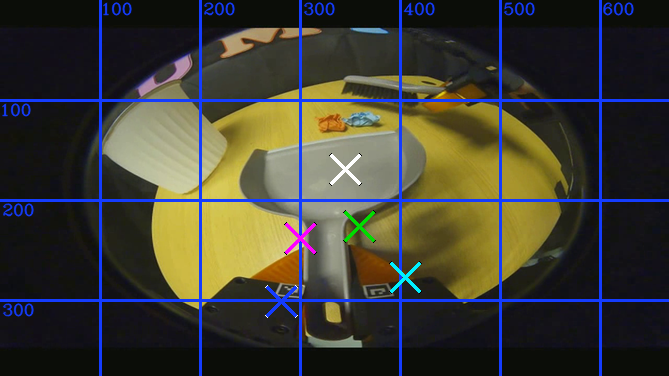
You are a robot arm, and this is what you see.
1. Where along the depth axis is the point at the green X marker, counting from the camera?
It's roughly 17.5 cm from the lens.
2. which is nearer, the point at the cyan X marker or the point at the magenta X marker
The point at the cyan X marker is the nearer one.
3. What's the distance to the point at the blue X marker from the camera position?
About 5.9 cm from the camera.
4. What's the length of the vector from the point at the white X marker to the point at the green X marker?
It's about 7.9 cm.
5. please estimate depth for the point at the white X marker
20.3 cm from the camera.
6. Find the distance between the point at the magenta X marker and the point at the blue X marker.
The distance is about 11.7 cm.
